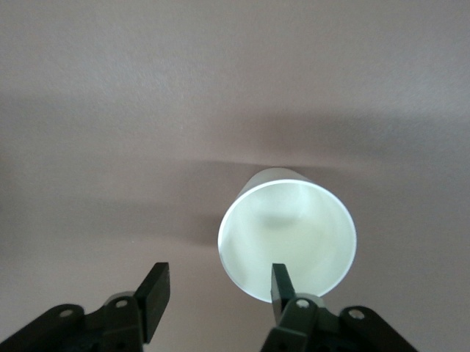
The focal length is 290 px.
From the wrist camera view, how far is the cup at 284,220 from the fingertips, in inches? 3.8
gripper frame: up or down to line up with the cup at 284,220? up
